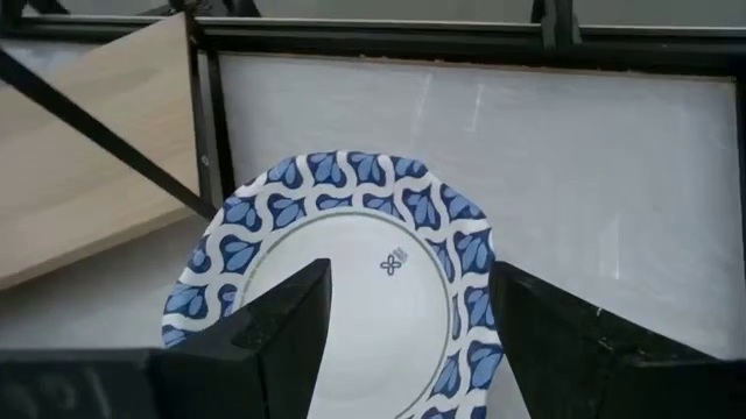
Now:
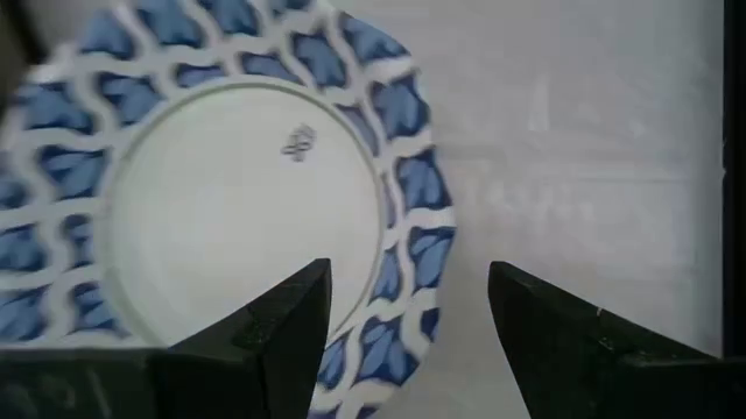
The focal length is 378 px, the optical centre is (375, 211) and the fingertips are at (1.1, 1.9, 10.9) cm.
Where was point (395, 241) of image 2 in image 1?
[458, 350]
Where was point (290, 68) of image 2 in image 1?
[398, 209]
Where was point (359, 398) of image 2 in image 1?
out of view
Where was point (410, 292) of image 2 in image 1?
[465, 391]
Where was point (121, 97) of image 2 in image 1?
[281, 210]
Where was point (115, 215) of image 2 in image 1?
[250, 290]
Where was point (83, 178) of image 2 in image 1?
[241, 260]
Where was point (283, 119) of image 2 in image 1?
[385, 242]
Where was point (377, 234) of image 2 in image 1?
[442, 343]
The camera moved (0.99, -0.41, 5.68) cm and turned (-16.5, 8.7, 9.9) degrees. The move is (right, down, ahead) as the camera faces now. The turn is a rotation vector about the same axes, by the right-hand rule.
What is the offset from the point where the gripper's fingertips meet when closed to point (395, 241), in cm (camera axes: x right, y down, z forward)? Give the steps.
Same point in image 1: (458, 350)
Lens distortion: small
With the camera's turn undone = (458, 350) rotated by (16.5, -8.7, -9.9) degrees = (408, 224)
Shift in y = 224 − 241 = -17 px
Pixels from centre = 224 − 211 = 13 px
Depth = (focal length × move down − pixels from centre × move ahead) ÷ shift = (378 × (-0.41) − 13 × 5.68) ÷ (-17) = (-154.98 − 73.84) ÷ (-17) = -228.82 ÷ (-17) = 13.5 cm
Right of the camera = (x − centre x) × depth ÷ focal length = (395 − 375) × 13.5 ÷ 378 = 0.7 cm
Down from the camera = (y − centre y) × depth ÷ focal length = (241 − 211) × 13.5 ÷ 378 = 1.1 cm
From the fingertips = (right, down, depth) − fingertips = (0.7, 1.1, 13.5) − (1.1, 1.9, 10.9) = (-0.4, -0.8, 2.6) cm
Is that point where the fingertips would close? no
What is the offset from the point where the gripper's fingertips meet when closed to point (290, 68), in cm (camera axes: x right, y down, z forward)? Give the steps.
Same point in image 1: (398, 209)
Lens distortion: small
With the camera's turn undone = (398, 209) rotated by (16.5, -8.7, -9.9) degrees = (330, 98)
Shift in x = 330 − 290 = 40 px
Pixels from centre = 330 − 375 = -45 px
Depth = (focal length × move right − pixels from centre × move ahead) ÷ shift = (378 × 0.99 − (-45) × 5.68) ÷ 40 = (374.22 − (-255.6)) ÷ 40 = 629.82 ÷ 40 = 15.7 cm
Right of the camera = (x − centre x) × depth ÷ focal length = (290 − 375) × 15.7 ÷ 378 = -3.5 cm
Down from the camera = (y − centre y) × depth ÷ focal length = (68 − 211) × 15.7 ÷ 378 = -5.9 cm
From the fingertips = (right, down, depth) − fingertips = (-3.5, -5.9, 15.7) − (1.1, 1.9, 10.9) = (-4.6, -7.8, 4.8) cm
Is that point where the fingertips would close? no
